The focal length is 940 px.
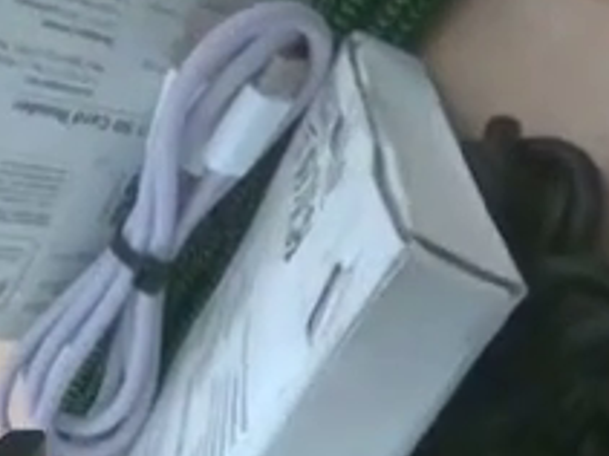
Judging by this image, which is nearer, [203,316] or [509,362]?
[509,362]

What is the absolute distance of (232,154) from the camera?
0.555 feet

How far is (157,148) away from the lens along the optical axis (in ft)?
0.55

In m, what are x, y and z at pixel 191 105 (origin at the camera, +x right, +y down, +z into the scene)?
(-0.020, -0.021, 0.166)

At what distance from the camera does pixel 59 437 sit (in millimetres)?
196

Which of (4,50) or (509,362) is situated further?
(4,50)

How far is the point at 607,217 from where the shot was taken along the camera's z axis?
150 mm

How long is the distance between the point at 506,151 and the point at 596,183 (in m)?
0.01

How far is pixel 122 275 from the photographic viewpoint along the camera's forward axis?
0.601 feet

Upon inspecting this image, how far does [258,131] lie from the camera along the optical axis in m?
0.17

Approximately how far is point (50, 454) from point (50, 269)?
1.58 inches

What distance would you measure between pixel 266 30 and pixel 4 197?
59 mm

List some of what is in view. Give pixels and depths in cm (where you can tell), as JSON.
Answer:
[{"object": "white box", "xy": [292, 370], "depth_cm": 10.9}, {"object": "pale cord", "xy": [177, 212]}]

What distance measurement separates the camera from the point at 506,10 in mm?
166

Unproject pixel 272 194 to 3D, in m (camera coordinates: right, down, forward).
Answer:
(-0.006, -0.006, 0.174)

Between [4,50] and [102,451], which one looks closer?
[4,50]

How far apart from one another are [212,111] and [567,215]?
62 mm

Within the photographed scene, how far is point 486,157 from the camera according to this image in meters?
0.15
